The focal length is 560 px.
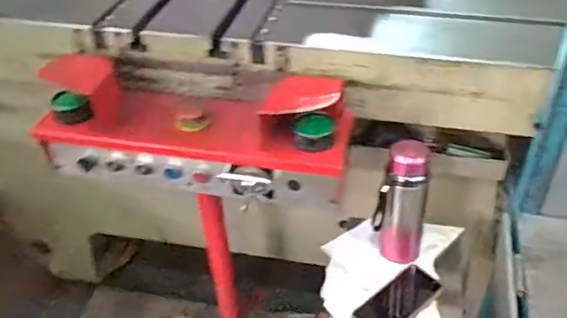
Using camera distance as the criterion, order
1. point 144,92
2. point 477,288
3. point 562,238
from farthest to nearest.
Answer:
point 477,288, point 144,92, point 562,238

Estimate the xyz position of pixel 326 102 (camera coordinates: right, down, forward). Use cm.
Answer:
(6.8, -8.8, 87.6)

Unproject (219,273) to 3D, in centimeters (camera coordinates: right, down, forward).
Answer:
(-13.4, 24.1, 119.4)

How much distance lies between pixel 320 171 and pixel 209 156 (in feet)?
0.659

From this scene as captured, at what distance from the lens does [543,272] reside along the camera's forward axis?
2.770 feet

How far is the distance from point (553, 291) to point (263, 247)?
75.6 cm

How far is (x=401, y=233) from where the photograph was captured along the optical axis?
1011 mm

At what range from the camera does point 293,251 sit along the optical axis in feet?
4.685

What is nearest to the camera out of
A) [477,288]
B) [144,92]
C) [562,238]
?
[562,238]

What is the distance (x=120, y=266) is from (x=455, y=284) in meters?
1.011

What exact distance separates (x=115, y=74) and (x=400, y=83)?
49.4cm

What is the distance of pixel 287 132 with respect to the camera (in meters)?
0.963

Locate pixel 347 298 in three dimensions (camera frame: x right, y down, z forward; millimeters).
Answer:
(114, 246, 990)

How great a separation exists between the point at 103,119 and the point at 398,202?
1.774 ft

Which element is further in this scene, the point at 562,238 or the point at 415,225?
the point at 415,225

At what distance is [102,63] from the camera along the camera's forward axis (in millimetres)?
1155

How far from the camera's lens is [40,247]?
1504mm

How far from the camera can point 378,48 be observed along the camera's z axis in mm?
949

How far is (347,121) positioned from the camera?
0.999 m

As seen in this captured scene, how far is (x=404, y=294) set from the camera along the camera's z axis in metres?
1.114

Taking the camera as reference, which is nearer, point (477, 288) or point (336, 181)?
point (336, 181)

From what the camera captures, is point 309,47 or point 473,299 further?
point 473,299

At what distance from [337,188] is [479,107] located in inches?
11.53
